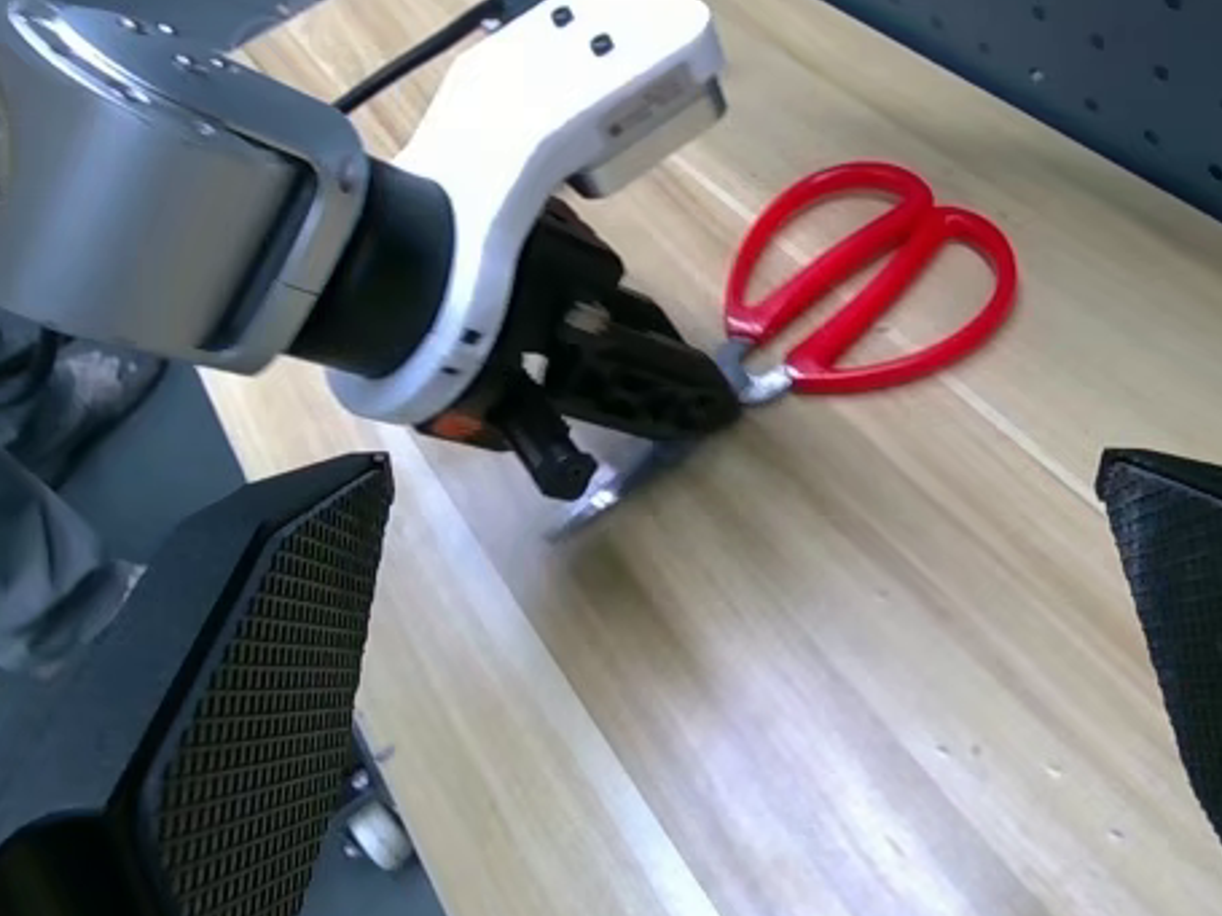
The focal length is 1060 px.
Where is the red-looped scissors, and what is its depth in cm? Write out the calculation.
Location: (911, 226)
Opposite edges: (726, 293), (1014, 257)
Size in the image = sqrt((1014 - 726)^2 + (293 - 257)^2) = 290 px
True size ≈ 9.1 cm
Depth = focal length * true size / size in the image = 1060 * 9.1 / 290 = 33.3 cm
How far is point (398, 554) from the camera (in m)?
0.325
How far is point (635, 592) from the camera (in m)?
0.295
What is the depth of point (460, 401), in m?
0.251
